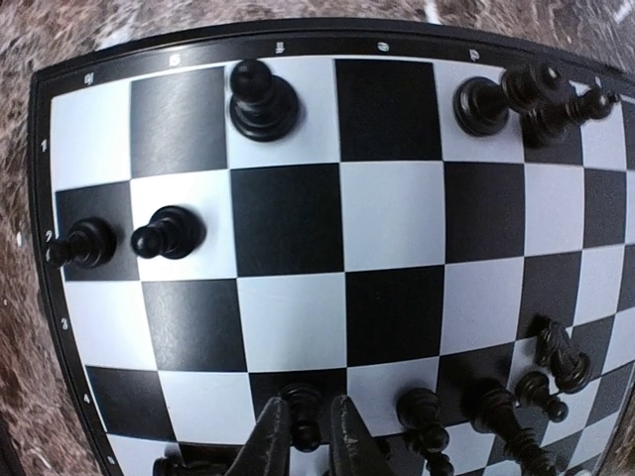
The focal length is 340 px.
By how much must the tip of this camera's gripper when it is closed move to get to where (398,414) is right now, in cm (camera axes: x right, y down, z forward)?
(3.1, 0.8, 1.0)

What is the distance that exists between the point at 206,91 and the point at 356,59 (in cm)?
4.5

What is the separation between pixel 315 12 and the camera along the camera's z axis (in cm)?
10.3

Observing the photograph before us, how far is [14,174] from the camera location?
10.6cm

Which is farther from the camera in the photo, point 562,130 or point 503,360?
point 503,360

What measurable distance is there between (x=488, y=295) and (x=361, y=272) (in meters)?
0.045

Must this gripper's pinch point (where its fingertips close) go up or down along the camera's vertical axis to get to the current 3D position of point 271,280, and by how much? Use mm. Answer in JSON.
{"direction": "up", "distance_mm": 40}

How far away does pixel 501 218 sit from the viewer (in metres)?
0.098

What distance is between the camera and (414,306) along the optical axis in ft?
0.331

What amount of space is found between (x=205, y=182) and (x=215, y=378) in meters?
0.062

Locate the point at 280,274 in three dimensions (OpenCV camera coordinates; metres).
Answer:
(-0.008, 0.010, 0.098)

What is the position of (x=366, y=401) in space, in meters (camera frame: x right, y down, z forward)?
(0.020, 0.055, 0.105)

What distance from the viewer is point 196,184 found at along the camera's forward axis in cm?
9.4

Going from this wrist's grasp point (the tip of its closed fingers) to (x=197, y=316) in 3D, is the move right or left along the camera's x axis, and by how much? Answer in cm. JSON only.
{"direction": "left", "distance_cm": 3.4}

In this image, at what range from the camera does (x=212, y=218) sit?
0.095 m

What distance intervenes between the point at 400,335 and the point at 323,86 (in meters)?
0.079

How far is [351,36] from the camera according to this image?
89mm

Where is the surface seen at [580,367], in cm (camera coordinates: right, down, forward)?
(10.3, 4.9, 9.4)

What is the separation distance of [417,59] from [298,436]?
0.109m

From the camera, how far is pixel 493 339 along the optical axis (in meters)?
0.104

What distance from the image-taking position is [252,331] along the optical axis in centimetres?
10.0

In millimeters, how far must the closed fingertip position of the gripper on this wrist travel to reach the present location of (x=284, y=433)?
27

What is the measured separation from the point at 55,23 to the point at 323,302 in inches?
6.27
